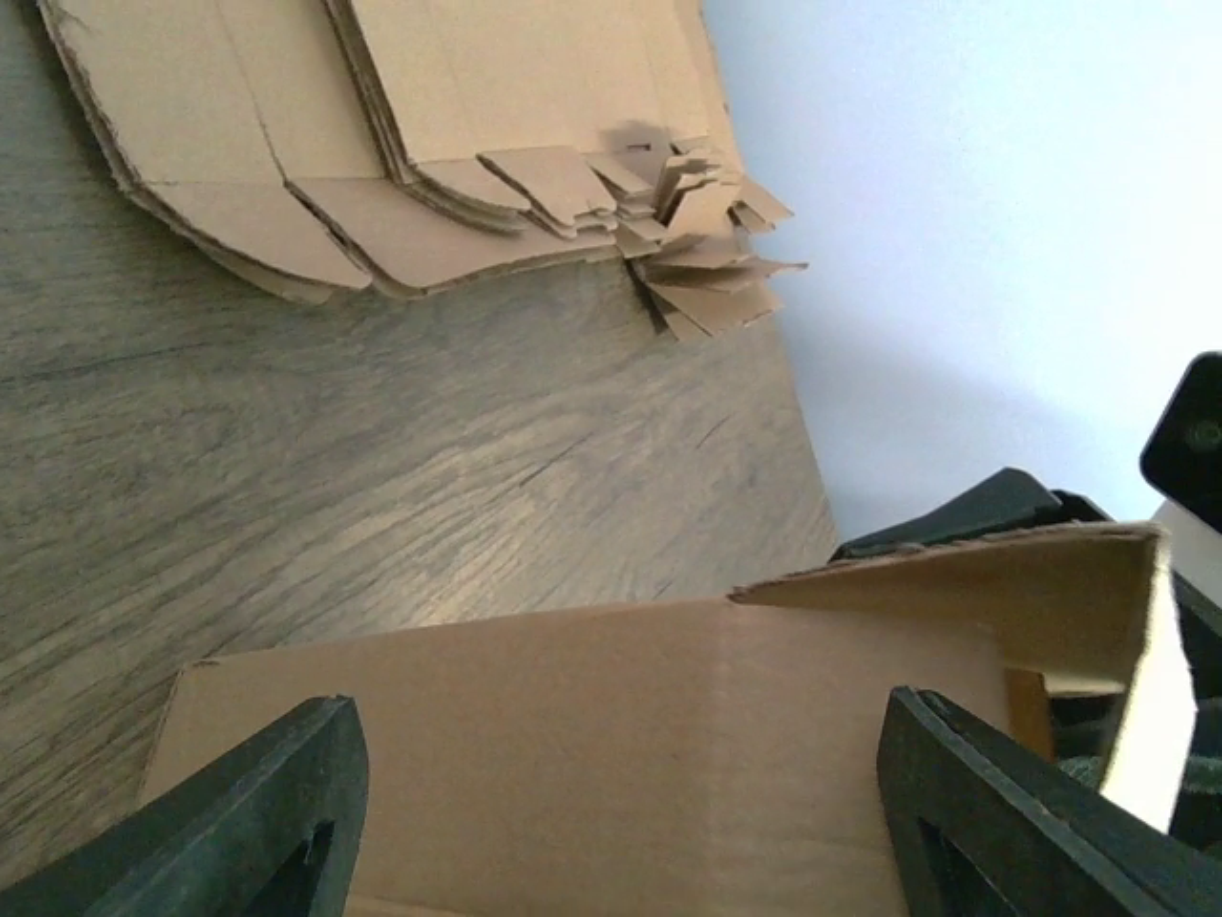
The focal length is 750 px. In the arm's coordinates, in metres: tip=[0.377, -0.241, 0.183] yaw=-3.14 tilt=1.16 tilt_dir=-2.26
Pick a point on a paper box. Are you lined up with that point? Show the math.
Paper box: at (621, 759)
Going straight down, the gripper lands at: (56, 741)
Gap right in the picture ≈ 0.015 m
Gap up in the picture ≈ -0.003 m
Picture right, in the arm's axes = (cos(yaw), sin(yaw)) = (cos(-3.14), sin(-3.14)) = (-1.000, -0.002)
Picture up, in the arm's axes = (-sin(yaw), cos(yaw)) = (0.002, -1.000)
Move = gap right × picture right + gap up × picture up = 0.015 × (-1.000, -0.002) + (-0.003) × (0.002, -1.000) = (-0.015, 0.003) m
Goal = tip + move = (0.377, -0.241) + (-0.015, 0.003) = (0.362, -0.238) m
Distance to move = √((-0.015)² + 0.003²) = 0.015 m
Lined up (within 0.02 m)? 0.015 < 0.02, so yes
